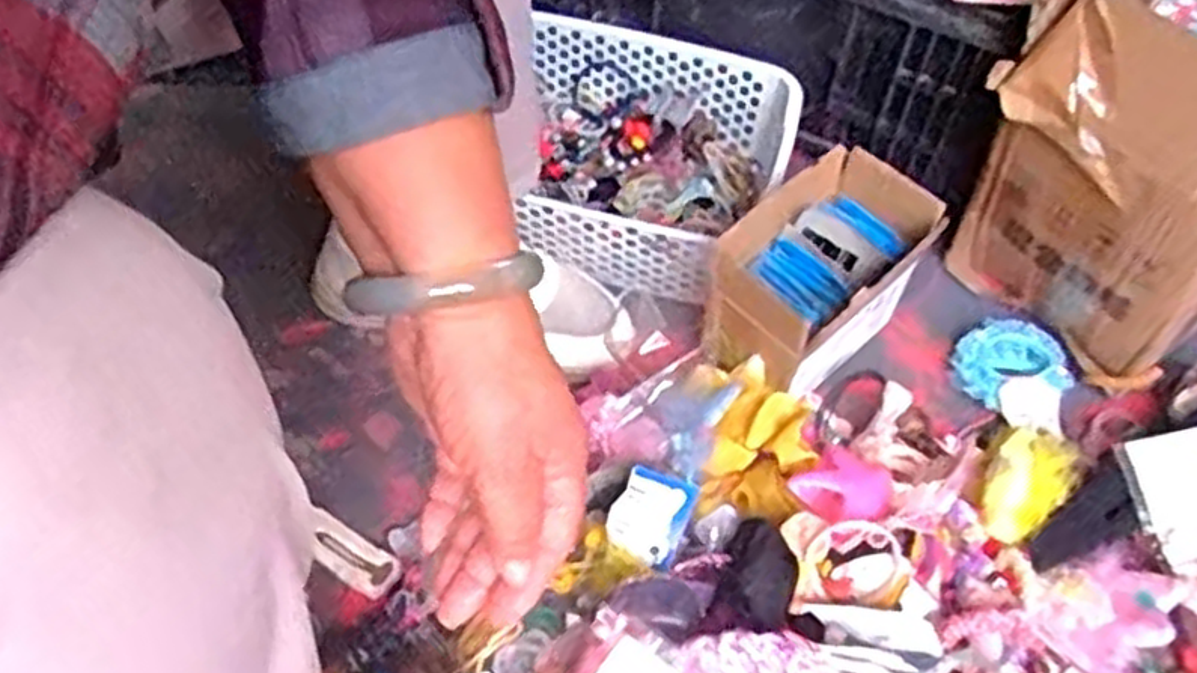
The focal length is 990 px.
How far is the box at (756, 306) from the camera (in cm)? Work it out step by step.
Edge pixels: (707, 358), (900, 172)
True span ≈ 18.2 cm
Span in pixels = √((900 - 707)² + (358 - 172)²) = 268 px
Distance from the camera = focal length · true span / span in pixels = 990 · 18.2 / 268 = 67.2 cm
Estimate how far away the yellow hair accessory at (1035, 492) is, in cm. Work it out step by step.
Edge pixels: (1018, 427), (1018, 543)
True span ≈ 7.4 cm
Span in pixels = 543 - 427 = 116 px
Distance from the camera = focal length · true span / span in pixels = 990 · 7.4 / 116 = 63.2 cm
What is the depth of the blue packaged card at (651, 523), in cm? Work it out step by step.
Edge pixels: (667, 473), (631, 556)
True span ≈ 4.7 cm
Span in pixels = √((667 - 631)² + (556 - 473)²) = 90 px
Distance from the camera = focal length · true span / span in pixels = 990 · 4.7 / 90 = 51.7 cm
